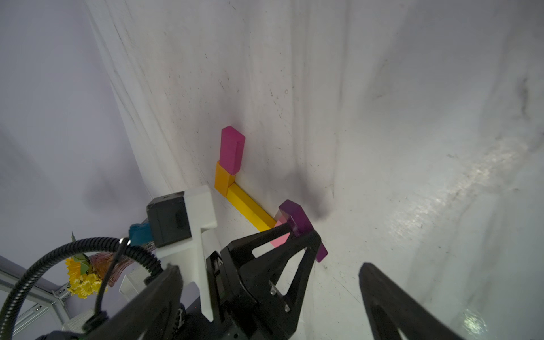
the long yellow block seen at x=250, y=210 lateral position vs fingertips:
2.9 centimetres to the left
required lateral move for the orange block seen at x=223, y=179:
Left
TCP lateral offset to the magenta block seen at x=232, y=150:
4.8 centimetres to the left
the magenta block seen at x=232, y=150 camera depth:
24.6 centimetres
